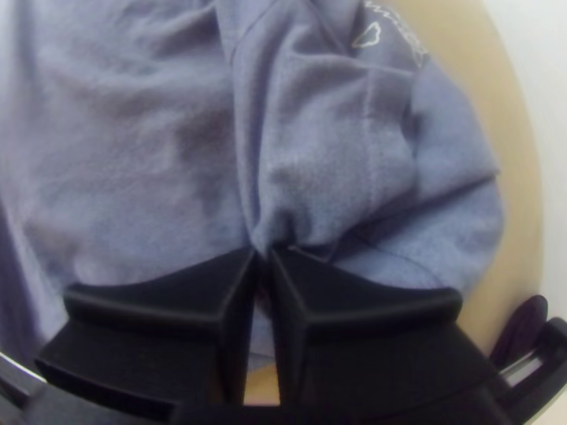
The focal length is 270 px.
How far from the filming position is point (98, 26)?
0.098m

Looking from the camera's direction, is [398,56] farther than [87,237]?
Yes

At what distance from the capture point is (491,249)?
0.103 metres

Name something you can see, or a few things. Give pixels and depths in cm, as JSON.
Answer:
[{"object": "t-shirt", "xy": [123, 158], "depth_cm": 11.2}]

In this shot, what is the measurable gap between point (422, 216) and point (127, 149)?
0.468 feet

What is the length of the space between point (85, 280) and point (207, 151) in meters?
0.088

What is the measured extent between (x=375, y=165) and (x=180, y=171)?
0.085 m

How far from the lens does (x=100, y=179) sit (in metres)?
0.109

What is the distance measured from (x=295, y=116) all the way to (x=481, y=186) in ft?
0.327

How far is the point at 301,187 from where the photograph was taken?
9.6cm

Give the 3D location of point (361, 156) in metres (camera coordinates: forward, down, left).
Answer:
(0.100, -0.021, -0.030)

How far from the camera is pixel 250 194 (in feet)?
0.348

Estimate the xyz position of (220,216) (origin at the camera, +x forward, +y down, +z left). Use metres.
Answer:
(0.119, 0.002, 0.028)

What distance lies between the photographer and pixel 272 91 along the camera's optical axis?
0.097 meters

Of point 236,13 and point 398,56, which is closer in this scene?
point 236,13

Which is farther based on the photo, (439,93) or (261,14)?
(439,93)

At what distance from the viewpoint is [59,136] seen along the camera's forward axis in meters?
0.099

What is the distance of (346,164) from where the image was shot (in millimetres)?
98
